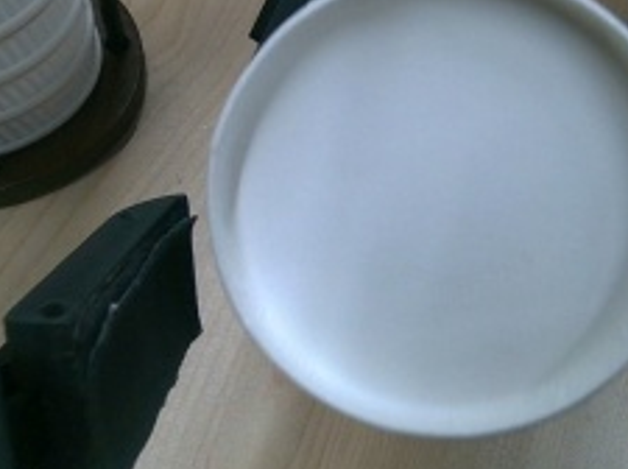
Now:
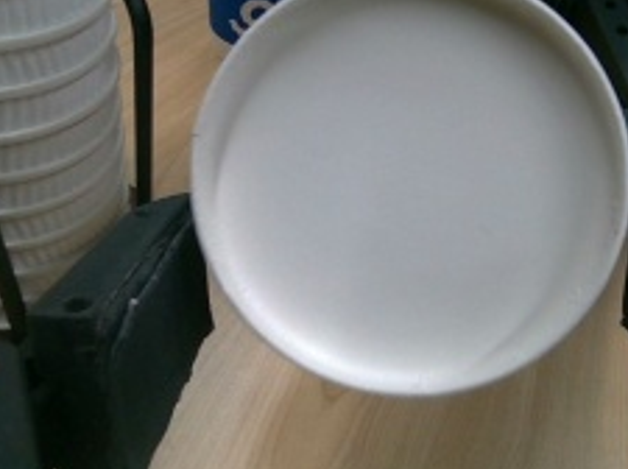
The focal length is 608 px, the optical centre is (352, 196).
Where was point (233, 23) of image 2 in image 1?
out of view
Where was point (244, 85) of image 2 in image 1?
moved
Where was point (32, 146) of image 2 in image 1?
out of view
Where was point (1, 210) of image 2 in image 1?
out of view
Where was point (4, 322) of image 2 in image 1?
out of view
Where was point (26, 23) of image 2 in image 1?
out of view
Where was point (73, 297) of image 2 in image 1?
on the gripper
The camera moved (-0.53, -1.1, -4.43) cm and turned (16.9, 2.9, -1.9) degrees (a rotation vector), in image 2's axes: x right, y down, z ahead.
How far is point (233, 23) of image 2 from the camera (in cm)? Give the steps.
Match in image 1: out of view, so can't triangulate
Depth ≈ 38.1 cm
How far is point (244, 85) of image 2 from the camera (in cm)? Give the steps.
Match in image 1: it moved, so can't triangulate
Depth ≈ 8.6 cm
